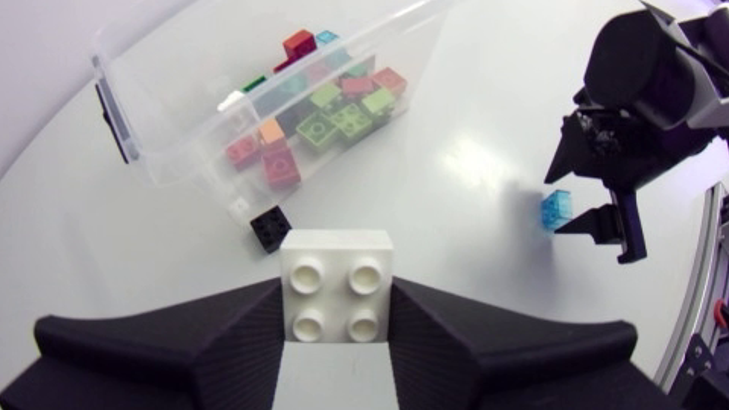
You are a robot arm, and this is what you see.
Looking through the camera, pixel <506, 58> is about 0.422 m away.
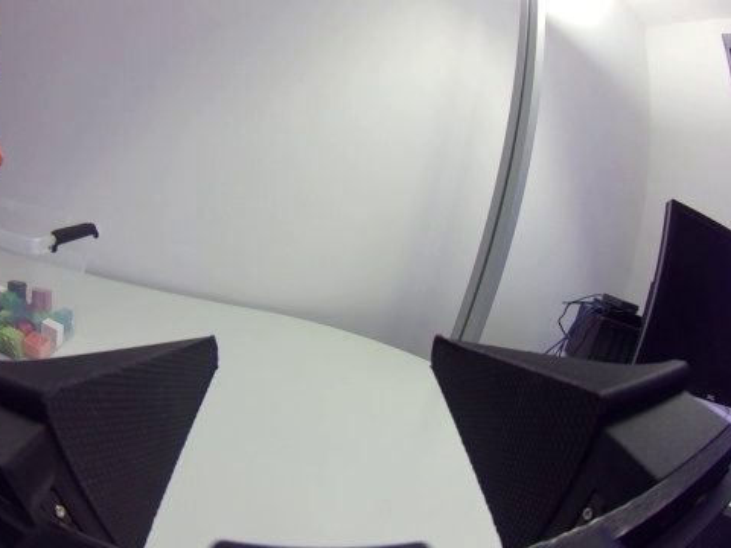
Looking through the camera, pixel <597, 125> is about 1.097 m away.
